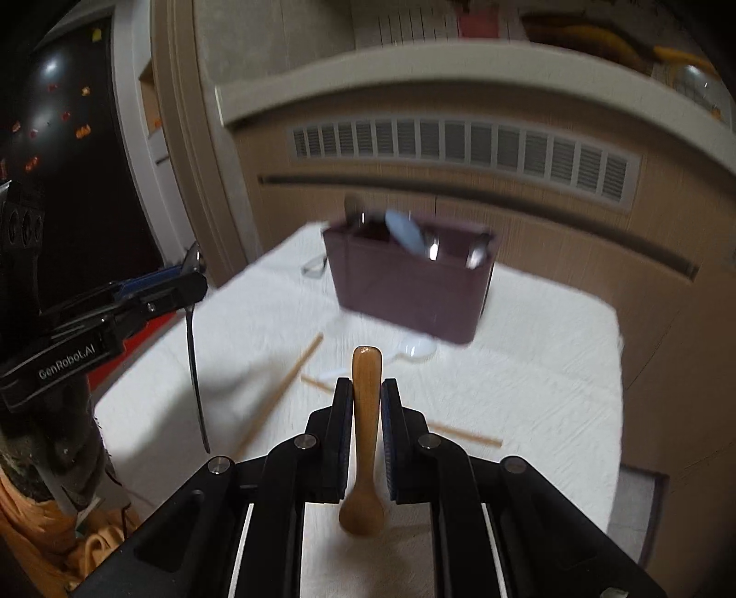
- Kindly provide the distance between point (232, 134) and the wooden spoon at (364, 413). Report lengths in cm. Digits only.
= 72.4
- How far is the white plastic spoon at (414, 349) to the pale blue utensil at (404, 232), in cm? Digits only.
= 12.7
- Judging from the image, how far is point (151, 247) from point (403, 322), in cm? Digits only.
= 198.9
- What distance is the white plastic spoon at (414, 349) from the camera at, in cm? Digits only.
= 30.6
